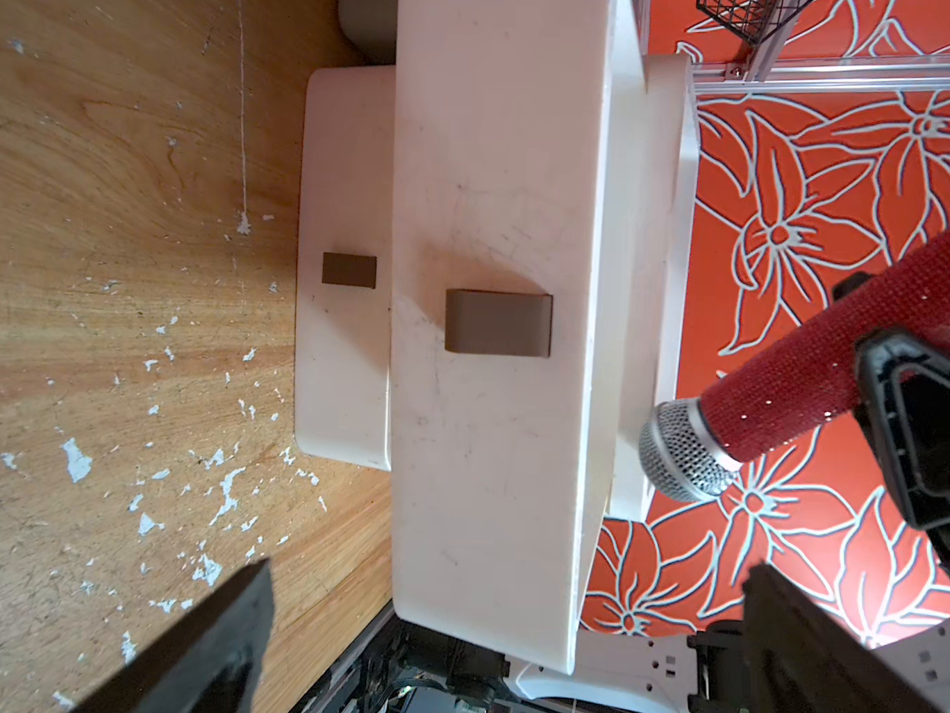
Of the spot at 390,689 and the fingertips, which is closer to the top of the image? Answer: The fingertips
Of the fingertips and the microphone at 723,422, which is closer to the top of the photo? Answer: The microphone at 723,422
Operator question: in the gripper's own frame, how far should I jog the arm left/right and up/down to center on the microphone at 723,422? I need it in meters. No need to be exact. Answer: 0.11 meters to the right / 0.06 meters down
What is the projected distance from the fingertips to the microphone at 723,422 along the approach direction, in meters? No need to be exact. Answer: Approximately 0.13 meters
